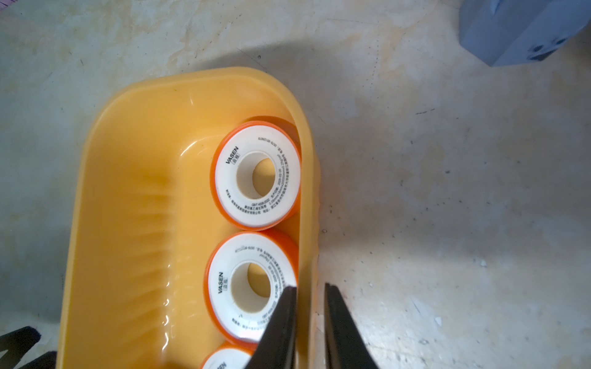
Distance from camera to the spot at pixel column 387, row 48: does it exceed 40 cm?
A) Yes
B) No
Answer:
B)
How far back from the spot at pixel column 312, row 326 is the spot at pixel column 505, row 277 along the optical axis?
A) 18.1 cm
B) 39.2 cm
C) 3.8 cm
D) 8.3 cm
Answer:
C)
Tell me the distance between the spot at pixel column 470, row 142 and the spot at pixel column 312, row 326.
A) 13.9 cm
B) 30.2 cm
Answer:
A)
Tell me whether the spot at pixel column 472, row 138 is closer to the camera than the spot at pixel column 214, row 331.
A) Yes
B) No
Answer:
A)
Can you measure the spot at pixel column 505, row 277 to the spot at pixel column 472, row 138?
A) 8.1 cm
B) 3.8 cm
C) 1.7 cm
Answer:
A)
